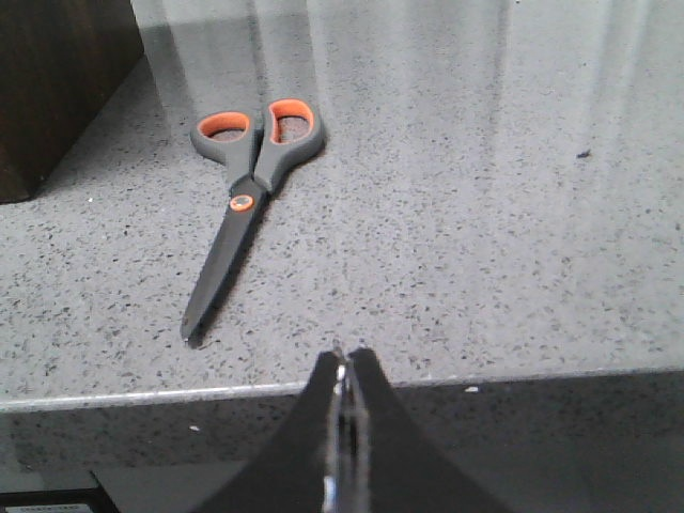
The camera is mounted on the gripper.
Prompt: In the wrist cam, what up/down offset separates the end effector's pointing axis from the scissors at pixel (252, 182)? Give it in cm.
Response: up 0.9 cm

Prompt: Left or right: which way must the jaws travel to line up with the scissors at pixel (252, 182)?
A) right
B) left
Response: B) left

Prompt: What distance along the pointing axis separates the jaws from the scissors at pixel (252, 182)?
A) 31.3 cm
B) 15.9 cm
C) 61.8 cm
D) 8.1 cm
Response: B) 15.9 cm

